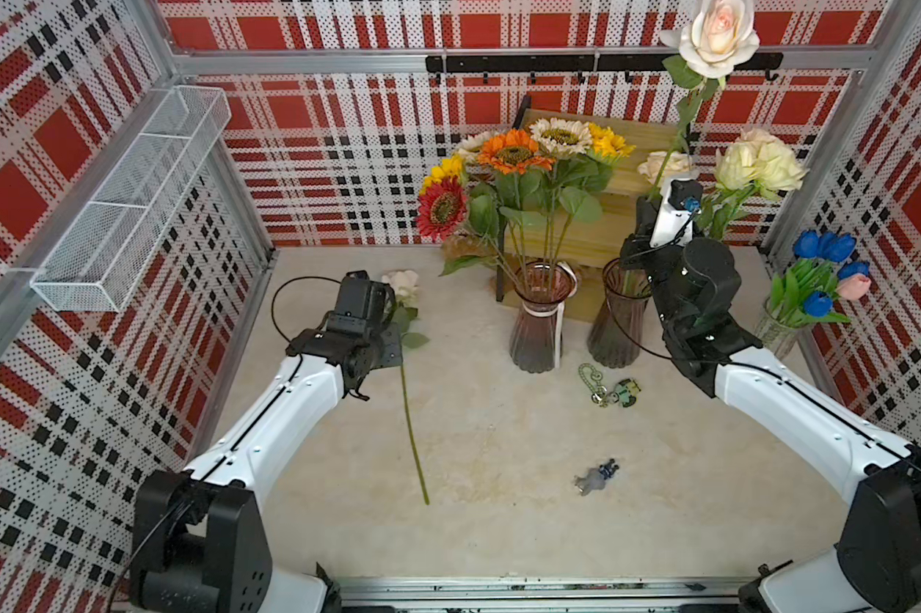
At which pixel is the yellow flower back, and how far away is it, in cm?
(453, 164), 75.4 cm
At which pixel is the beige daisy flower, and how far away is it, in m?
(567, 141), 0.750 m
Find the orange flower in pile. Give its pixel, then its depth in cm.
(511, 154), 75.2 cm
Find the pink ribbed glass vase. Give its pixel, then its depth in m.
(544, 287), 0.942 m
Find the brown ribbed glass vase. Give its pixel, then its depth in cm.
(613, 342), 98.5 cm
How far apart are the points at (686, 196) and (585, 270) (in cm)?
45.7
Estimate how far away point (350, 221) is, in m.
1.253
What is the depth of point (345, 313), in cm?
67.2
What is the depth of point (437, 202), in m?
0.726
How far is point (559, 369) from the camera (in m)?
1.021
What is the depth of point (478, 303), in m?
1.147
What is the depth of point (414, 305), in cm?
113.2
